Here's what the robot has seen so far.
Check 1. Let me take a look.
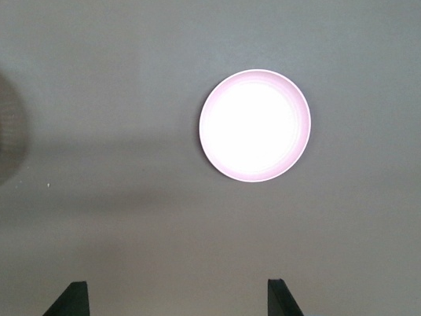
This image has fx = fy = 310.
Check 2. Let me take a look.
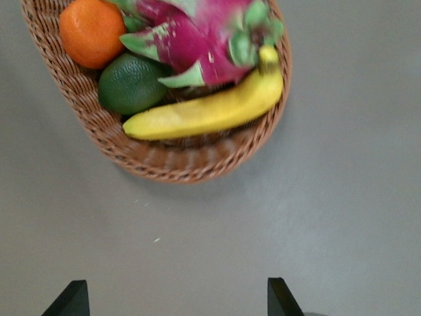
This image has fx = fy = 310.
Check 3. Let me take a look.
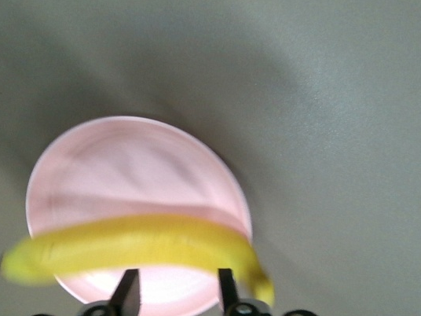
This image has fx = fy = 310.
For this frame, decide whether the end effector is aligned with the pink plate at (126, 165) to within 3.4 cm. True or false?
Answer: False
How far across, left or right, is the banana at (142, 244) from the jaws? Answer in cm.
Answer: Left by 2.7 cm
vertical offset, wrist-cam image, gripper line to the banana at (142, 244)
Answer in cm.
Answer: Up by 0.6 cm
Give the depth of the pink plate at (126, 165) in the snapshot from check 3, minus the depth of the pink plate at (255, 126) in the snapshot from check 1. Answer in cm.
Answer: -28.2 cm
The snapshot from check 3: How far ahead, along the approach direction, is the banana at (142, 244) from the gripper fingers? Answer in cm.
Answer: 4.6 cm
